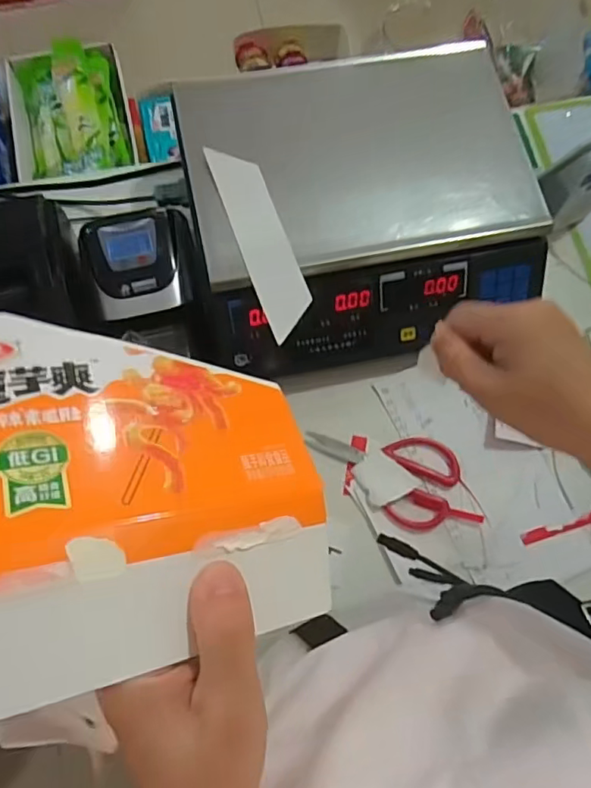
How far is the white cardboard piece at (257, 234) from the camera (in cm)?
52.1
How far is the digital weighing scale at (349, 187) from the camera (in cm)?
57.2
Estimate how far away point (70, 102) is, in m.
0.74
